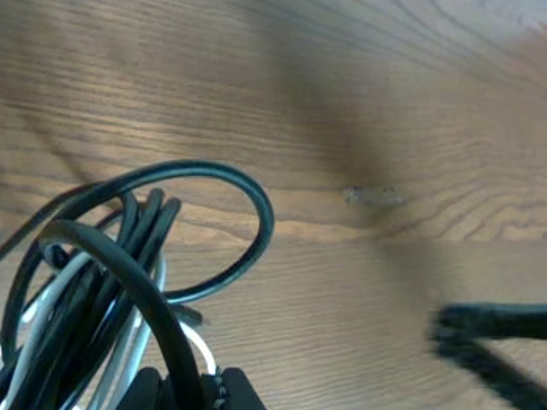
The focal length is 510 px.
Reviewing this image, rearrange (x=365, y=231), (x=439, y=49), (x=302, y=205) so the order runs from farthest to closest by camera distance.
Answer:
(x=439, y=49), (x=365, y=231), (x=302, y=205)

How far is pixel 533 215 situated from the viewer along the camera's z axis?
2.350ft

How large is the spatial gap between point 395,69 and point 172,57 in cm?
26.8

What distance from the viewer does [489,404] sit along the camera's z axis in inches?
23.74

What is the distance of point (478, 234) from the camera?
0.63 meters

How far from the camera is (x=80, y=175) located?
32.1 centimetres

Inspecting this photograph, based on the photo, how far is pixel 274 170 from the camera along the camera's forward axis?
0.43 meters

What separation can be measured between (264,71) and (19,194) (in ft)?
0.76

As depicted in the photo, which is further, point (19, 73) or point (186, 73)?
point (186, 73)

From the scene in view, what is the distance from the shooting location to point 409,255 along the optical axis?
54.0 centimetres

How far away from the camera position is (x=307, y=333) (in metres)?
0.44

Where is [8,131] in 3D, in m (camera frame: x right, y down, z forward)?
(-0.163, -0.046, 0.294)

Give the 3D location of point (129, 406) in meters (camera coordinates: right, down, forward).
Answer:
(-0.022, 0.030, 0.073)

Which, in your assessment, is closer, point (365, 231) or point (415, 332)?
point (365, 231)

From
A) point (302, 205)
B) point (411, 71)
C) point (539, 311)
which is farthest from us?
point (411, 71)

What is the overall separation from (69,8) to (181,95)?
3.87 inches

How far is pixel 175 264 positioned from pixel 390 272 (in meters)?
0.24

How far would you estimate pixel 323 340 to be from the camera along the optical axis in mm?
449

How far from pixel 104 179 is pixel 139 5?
0.13m

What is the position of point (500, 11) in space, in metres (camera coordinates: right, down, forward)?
(0.288, -0.250, 0.716)

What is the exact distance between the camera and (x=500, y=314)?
0.18 meters

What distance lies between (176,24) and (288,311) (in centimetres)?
24.5
